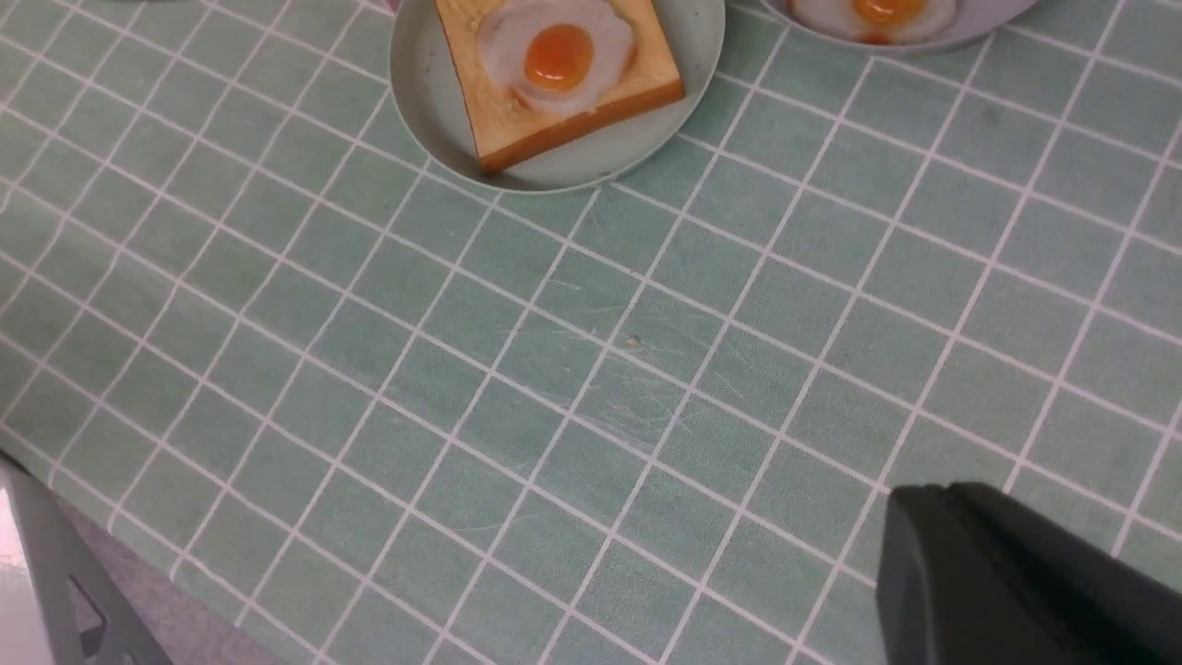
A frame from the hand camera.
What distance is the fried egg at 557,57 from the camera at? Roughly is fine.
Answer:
45 centimeters
